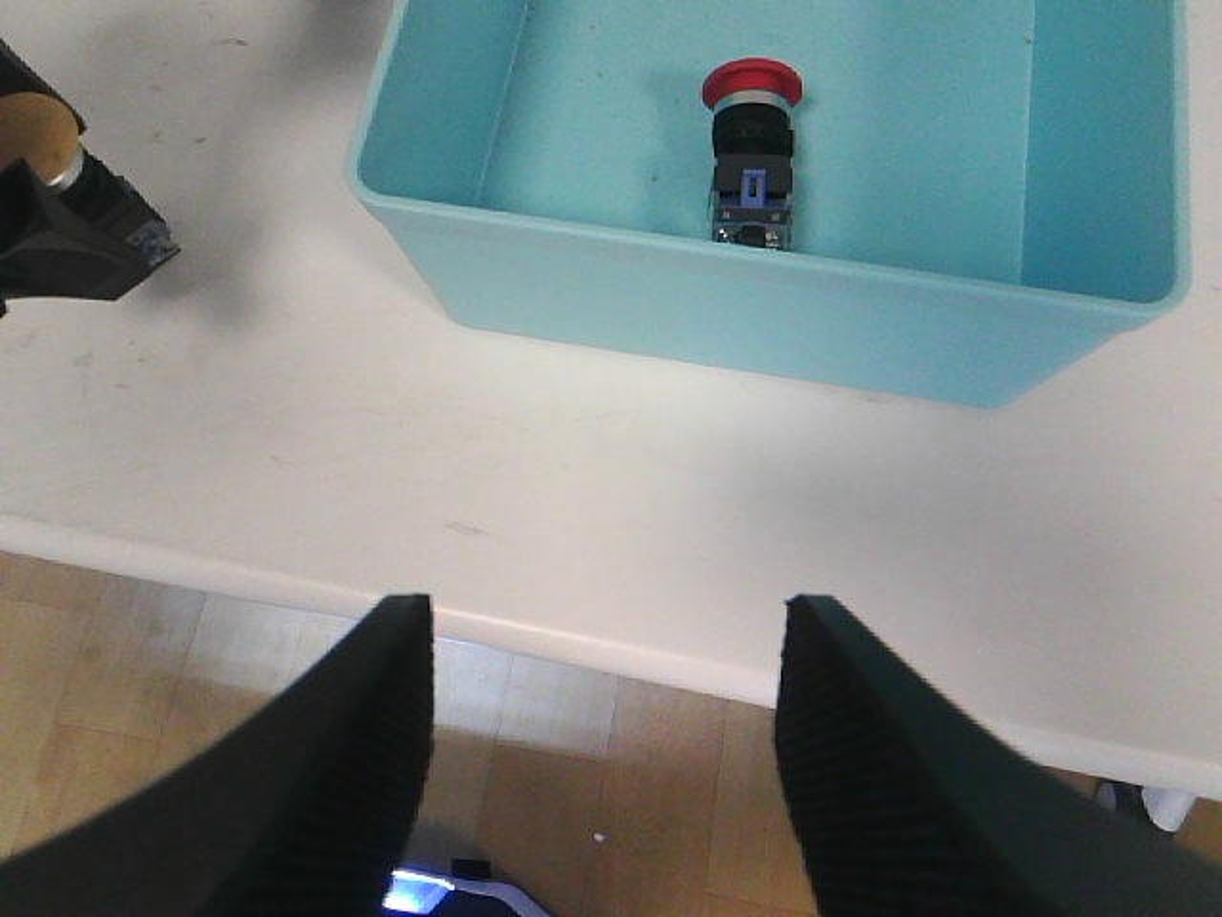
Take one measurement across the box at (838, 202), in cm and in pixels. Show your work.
True size ~ 23.2 cm
Endpoints: (365, 202), (1184, 202)
Size in the image = 1184 - 365 = 819 px
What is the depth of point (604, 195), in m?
0.386
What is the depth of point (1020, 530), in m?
0.347
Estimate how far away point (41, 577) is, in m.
1.051
